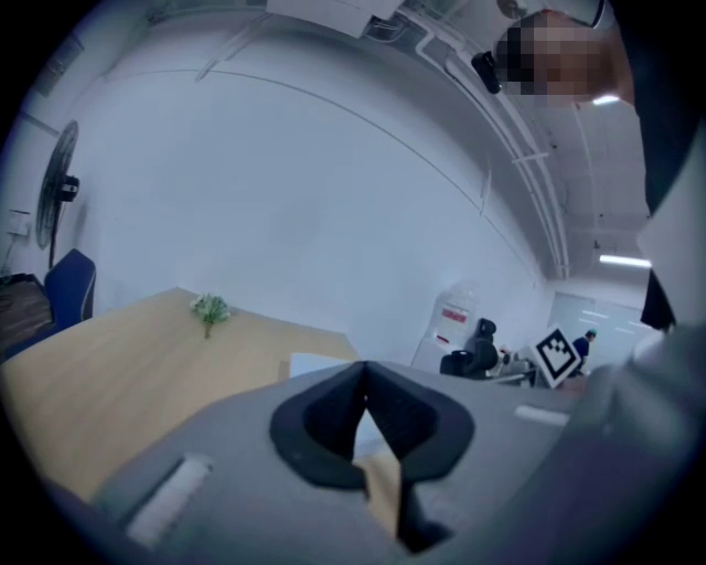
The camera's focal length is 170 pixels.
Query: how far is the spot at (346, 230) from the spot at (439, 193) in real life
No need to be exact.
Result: about 0.94 metres
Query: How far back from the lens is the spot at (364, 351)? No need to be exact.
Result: about 1.15 metres
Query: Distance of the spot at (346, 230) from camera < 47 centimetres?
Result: no
